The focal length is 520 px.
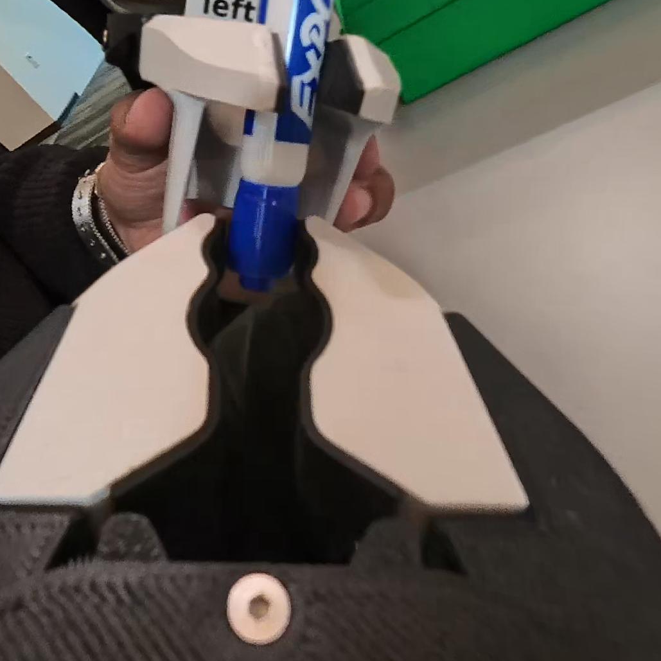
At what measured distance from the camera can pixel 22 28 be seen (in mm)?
3481

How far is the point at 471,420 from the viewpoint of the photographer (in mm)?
82

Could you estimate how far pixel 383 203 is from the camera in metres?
0.162

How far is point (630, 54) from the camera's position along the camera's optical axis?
270 millimetres

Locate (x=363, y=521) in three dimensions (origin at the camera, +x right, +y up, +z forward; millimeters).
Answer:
(4, -25, 78)

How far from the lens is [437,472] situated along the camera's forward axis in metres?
0.074

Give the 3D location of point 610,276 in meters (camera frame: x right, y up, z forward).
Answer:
(0.105, 0.024, 0.213)

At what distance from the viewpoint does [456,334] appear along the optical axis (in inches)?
3.79

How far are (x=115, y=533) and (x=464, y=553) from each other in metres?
0.040

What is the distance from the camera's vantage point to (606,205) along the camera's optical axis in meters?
0.230

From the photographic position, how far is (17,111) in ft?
10.590

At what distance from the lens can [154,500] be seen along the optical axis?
7.1 centimetres

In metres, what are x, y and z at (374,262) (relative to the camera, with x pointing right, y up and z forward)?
(0.009, 0.016, 0.111)
